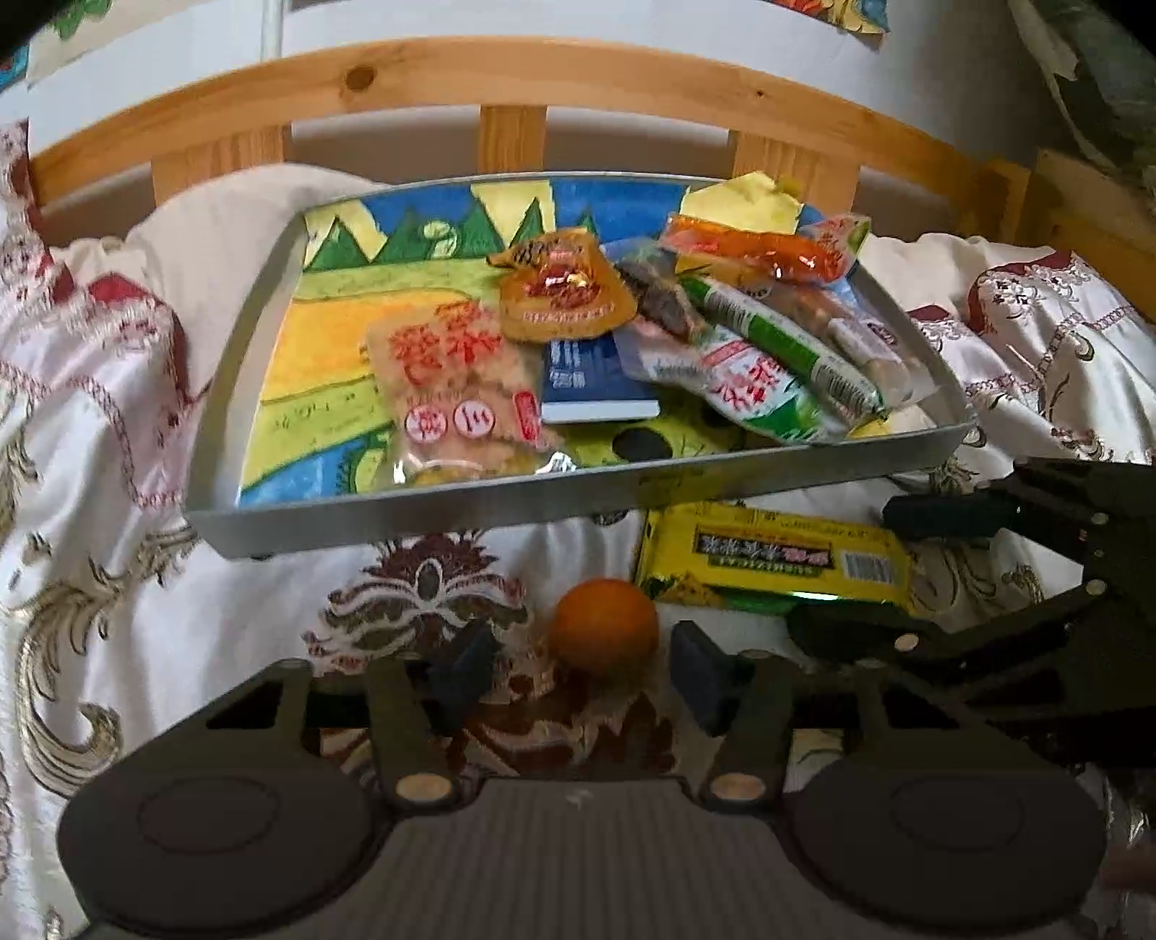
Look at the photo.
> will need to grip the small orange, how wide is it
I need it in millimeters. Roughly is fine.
It's about 35 mm across.
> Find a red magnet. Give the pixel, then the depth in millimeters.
No red magnet in view, so I can't say.
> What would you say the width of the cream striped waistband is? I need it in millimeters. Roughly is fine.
This image doesn't seem to have a cream striped waistband in it.
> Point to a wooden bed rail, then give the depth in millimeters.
x=505, y=73, 272 mm
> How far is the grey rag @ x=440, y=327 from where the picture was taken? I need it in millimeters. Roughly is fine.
No grey rag in view, so I can't say.
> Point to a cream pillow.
x=216, y=218
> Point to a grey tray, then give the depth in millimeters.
x=505, y=500, 187 mm
